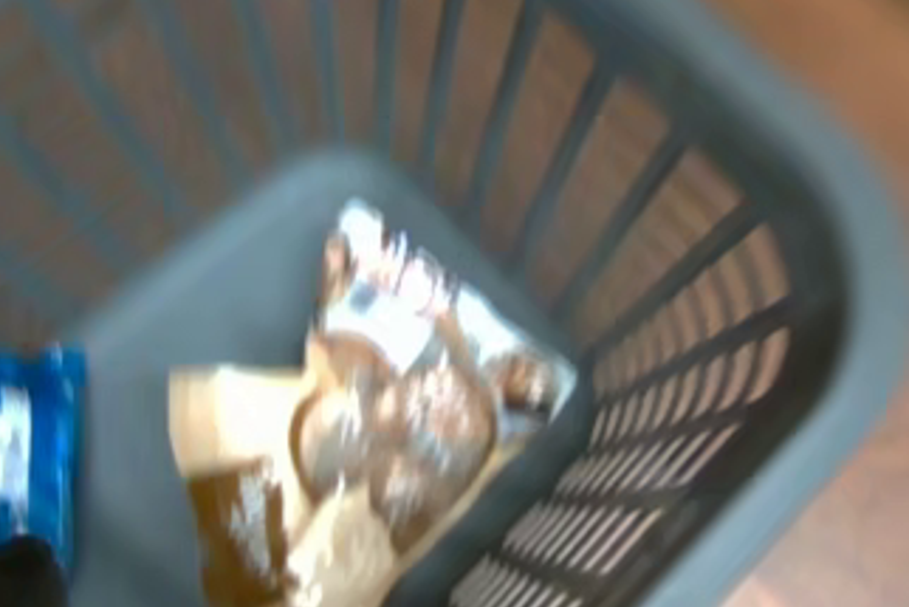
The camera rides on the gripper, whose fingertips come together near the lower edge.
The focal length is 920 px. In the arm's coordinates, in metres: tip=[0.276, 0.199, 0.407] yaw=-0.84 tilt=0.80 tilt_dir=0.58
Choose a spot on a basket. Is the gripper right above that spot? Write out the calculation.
Basket: at (263, 4)
Spot straight below the gripper: (409, 578)
Gap right in the picture ≈ -0.075 m
Gap up in the picture ≈ 0.223 m
Picture right, in the arm's axes = (cos(yaw), sin(yaw)) = (cos(-0.84), sin(-0.84)) = (0.667, -0.745)
Picture up, in the arm's axes = (-sin(yaw), cos(yaw)) = (0.745, 0.667)
Move = gap right · picture right + gap up · picture up = -0.075 · (0.667, -0.745) + 0.223 · (0.745, 0.667) = (0.116, 0.205) m
New position = tip + move = (0.276, 0.199) + (0.116, 0.205) = (0.392, 0.404) m
Length of the move = √(0.116² + 0.205²) = 0.236 m
Lined up (within 0.02 m)? 0.236 ≥ 0.02, so no
